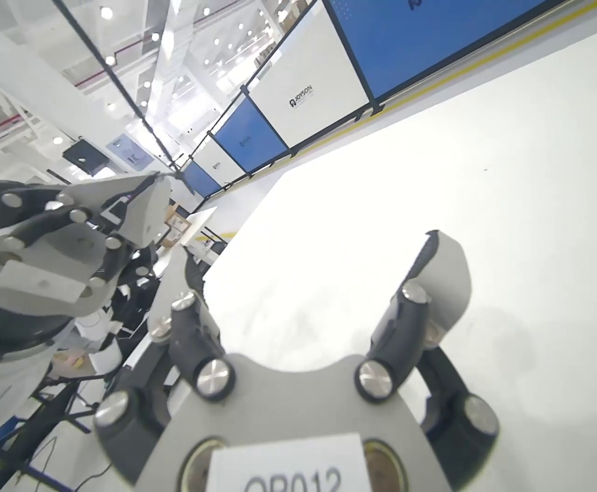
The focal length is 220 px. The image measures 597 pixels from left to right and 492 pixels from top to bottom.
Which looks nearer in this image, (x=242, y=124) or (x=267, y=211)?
(x=267, y=211)

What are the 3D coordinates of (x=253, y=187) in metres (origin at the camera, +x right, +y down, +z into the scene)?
(-0.680, -0.707, 3.072)

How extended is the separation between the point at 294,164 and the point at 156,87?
4.791 m

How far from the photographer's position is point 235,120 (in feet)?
9.412

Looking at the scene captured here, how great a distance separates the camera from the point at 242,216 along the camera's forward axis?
2617 mm

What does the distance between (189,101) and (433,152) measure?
640.4 cm

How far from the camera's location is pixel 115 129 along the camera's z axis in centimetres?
400.7

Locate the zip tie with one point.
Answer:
[179, 180]

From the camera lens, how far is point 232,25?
481.9cm

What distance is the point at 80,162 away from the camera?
155.21 inches

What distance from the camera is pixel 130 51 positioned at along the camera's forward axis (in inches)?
177.21

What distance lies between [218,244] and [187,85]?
4.813 meters

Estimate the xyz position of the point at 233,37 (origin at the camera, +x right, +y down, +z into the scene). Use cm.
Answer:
(-160.6, -468.0, 492.3)

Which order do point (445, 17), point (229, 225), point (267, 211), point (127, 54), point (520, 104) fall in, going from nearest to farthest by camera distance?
point (520, 104) < point (267, 211) < point (445, 17) < point (229, 225) < point (127, 54)

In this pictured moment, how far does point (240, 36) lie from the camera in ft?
16.324

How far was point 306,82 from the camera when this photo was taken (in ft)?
7.203

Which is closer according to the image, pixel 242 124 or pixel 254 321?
pixel 254 321

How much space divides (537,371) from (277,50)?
9.053 feet
